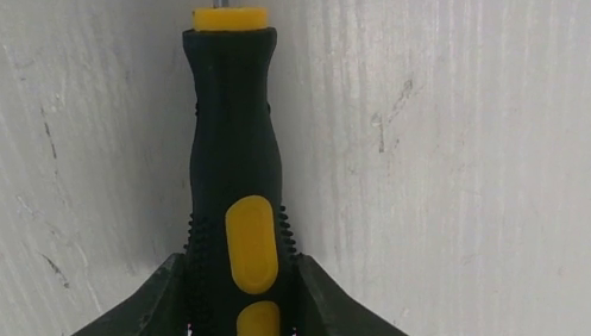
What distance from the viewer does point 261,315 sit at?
123 mm

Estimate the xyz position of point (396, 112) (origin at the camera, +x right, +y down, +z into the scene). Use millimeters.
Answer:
(26, -14, 140)

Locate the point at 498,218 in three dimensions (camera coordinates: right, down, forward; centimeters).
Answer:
(6.0, 1.5, 15.8)

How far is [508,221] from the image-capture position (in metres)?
0.159

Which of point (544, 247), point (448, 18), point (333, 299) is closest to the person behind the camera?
point (333, 299)

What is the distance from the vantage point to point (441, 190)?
0.152m

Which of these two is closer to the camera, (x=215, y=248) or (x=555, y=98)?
(x=215, y=248)

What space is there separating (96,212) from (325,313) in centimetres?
7.6

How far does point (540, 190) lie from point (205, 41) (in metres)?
0.107

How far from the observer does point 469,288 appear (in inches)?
6.57

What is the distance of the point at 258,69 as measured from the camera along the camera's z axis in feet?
0.384

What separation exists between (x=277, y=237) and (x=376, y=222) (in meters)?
0.039

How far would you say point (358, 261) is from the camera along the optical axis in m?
0.157

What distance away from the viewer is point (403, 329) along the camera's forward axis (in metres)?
0.170

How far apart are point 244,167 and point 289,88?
2.7 centimetres

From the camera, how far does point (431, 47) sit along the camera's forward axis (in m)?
0.135

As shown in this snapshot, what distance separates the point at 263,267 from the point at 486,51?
0.079 metres

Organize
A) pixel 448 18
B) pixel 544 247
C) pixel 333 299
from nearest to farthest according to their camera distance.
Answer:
1. pixel 333 299
2. pixel 448 18
3. pixel 544 247

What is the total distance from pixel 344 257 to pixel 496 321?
0.196 feet

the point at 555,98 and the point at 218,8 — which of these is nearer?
the point at 218,8

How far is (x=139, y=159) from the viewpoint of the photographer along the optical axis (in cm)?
13.5

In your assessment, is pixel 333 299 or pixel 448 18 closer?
pixel 333 299

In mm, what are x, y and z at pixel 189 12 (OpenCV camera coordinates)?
(-25, -37, 123)
